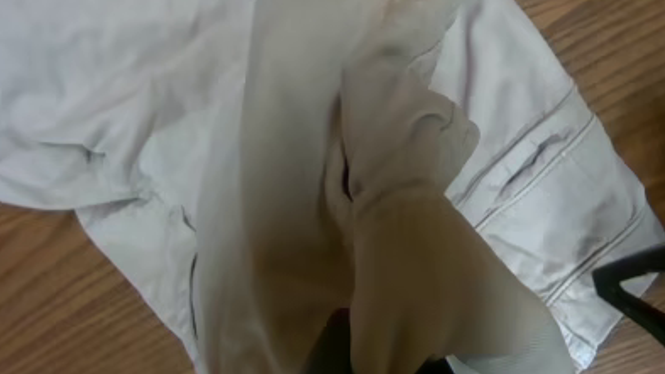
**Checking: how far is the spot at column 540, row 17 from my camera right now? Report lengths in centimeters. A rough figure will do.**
Roughly 33cm

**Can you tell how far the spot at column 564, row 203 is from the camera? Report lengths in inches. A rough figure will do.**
Roughly 12in

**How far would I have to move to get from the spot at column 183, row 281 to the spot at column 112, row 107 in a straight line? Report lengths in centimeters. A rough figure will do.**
Roughly 10cm

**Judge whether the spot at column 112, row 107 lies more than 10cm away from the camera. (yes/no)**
Yes

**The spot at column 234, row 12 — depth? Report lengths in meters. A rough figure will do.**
Roughly 0.30m

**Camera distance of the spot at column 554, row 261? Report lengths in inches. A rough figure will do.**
Roughly 12in

